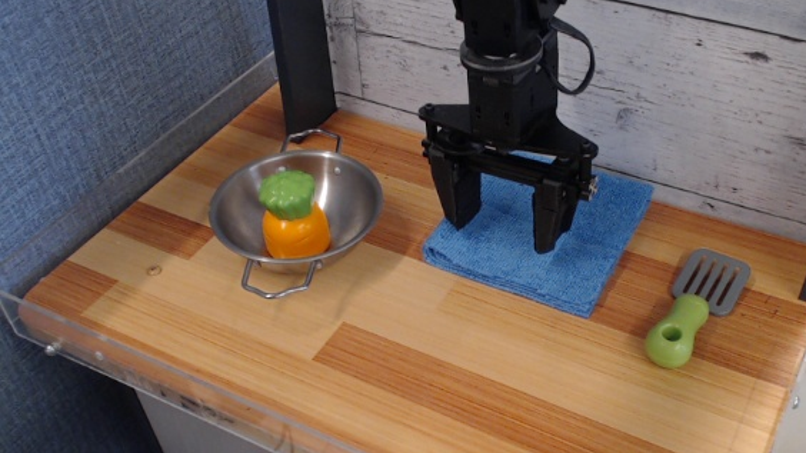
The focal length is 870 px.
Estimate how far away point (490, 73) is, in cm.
41.1
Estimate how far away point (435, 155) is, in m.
0.47
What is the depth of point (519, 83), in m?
0.42
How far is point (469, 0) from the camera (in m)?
0.40
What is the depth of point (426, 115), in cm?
46.8
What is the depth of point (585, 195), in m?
0.44
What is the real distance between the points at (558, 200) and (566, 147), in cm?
2.8
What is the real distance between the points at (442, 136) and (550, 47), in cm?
7.6
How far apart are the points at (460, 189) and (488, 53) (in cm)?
9.2
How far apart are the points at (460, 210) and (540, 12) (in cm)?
13.0
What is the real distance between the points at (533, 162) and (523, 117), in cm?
3.0
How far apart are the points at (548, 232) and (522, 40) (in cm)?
10.2
